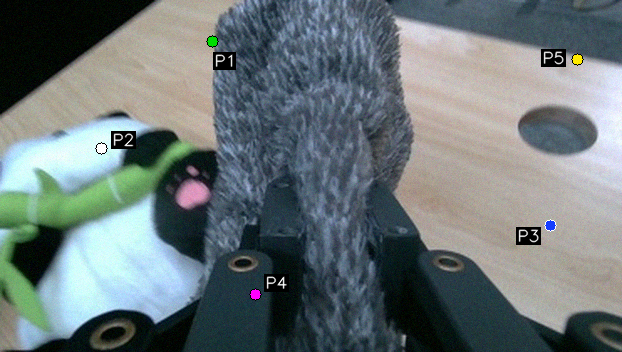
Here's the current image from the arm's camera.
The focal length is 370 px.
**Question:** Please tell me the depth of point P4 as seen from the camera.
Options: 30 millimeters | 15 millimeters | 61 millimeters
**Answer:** 61 millimeters

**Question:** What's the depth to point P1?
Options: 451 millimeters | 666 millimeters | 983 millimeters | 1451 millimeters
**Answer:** 451 millimeters

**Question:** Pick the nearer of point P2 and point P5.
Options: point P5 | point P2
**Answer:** point P2

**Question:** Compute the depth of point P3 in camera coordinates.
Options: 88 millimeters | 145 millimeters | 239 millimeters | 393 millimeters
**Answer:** 239 millimeters

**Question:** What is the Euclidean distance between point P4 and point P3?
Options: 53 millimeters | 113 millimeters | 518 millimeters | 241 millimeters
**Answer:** 241 millimeters

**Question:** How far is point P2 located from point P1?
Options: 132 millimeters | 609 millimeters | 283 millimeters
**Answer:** 283 millimeters

